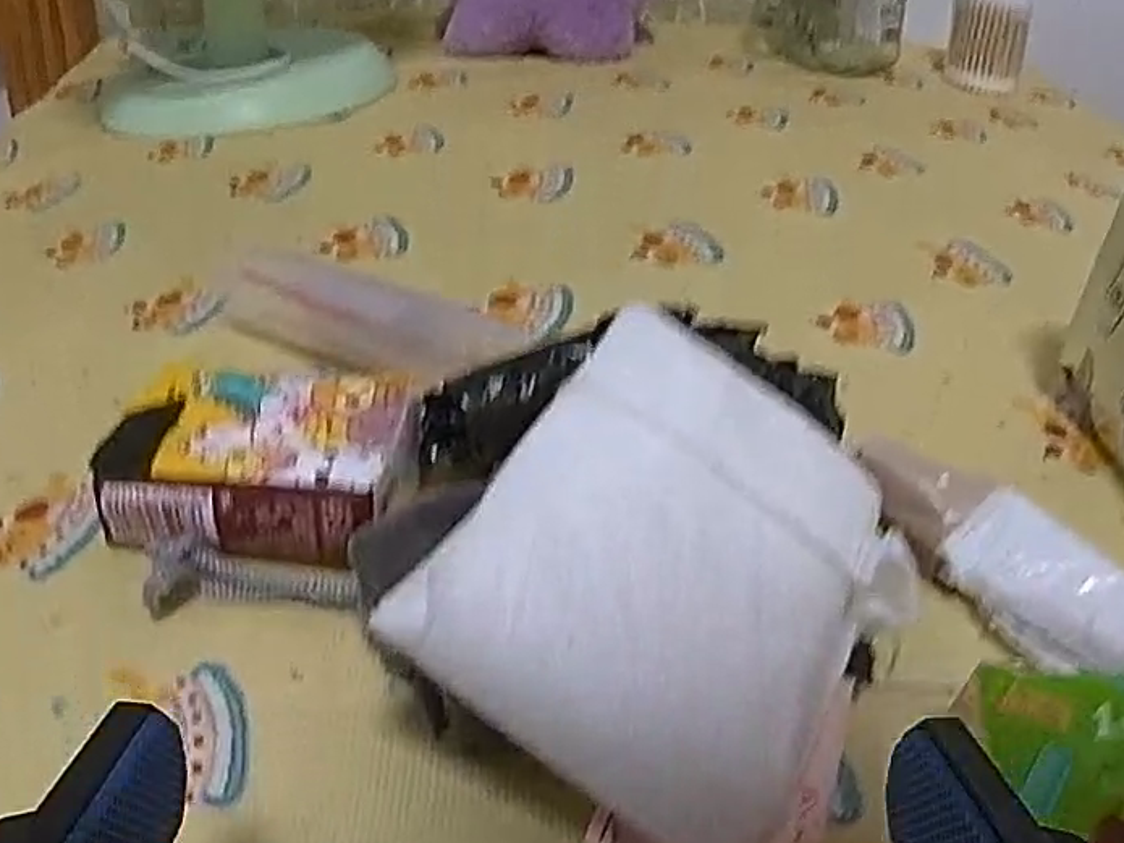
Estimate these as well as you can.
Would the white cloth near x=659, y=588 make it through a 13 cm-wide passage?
yes
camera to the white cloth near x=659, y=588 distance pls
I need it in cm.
15.5 cm
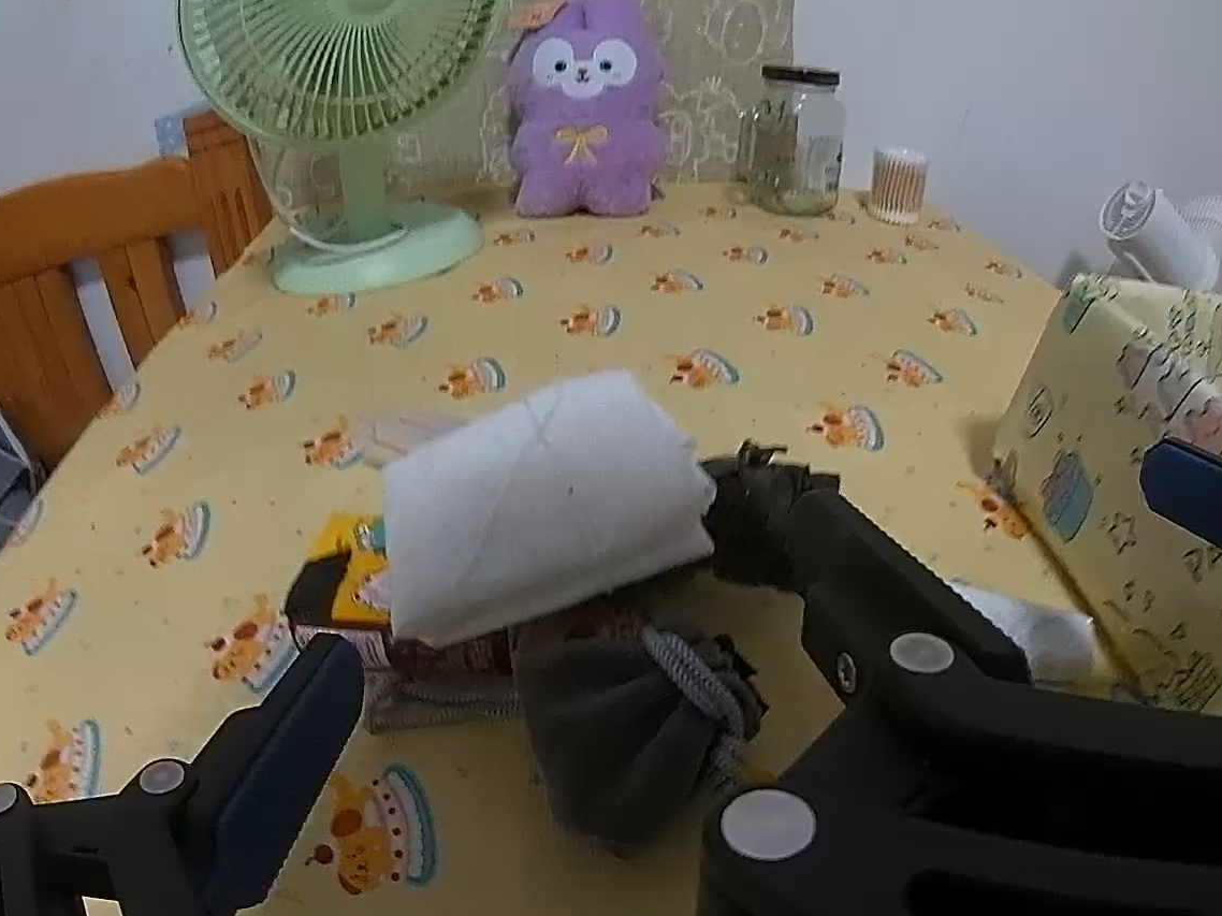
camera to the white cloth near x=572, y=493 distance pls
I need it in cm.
17.4 cm
